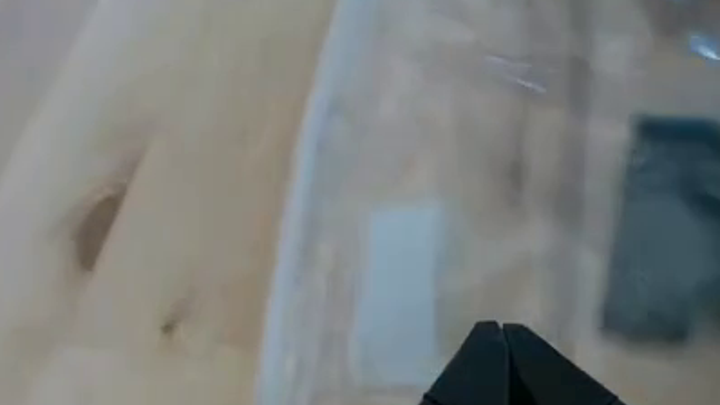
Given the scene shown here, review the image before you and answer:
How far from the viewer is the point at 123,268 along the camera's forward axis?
0.172 metres

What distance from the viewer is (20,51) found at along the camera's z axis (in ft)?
0.765

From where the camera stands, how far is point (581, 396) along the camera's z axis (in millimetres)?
70

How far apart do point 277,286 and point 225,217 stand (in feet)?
0.093

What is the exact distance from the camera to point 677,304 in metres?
0.128

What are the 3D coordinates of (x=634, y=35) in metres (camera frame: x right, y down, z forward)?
(0.084, -0.051, 0.173)

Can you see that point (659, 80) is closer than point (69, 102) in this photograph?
Yes

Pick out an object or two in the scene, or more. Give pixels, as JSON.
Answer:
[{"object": "clear plastic bag", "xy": [407, 194]}]

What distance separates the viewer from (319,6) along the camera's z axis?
0.689ft

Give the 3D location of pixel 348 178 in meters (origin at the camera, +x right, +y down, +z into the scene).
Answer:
(-0.003, -0.007, 0.170)

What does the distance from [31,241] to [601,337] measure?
6.39 inches

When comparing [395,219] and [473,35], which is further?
[473,35]

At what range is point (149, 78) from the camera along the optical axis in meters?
0.210

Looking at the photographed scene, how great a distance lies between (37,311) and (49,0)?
13.1cm

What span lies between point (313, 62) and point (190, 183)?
5.5cm

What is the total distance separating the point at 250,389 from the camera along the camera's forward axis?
14.5 cm

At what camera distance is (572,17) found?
7.16 inches

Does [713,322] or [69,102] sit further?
[69,102]
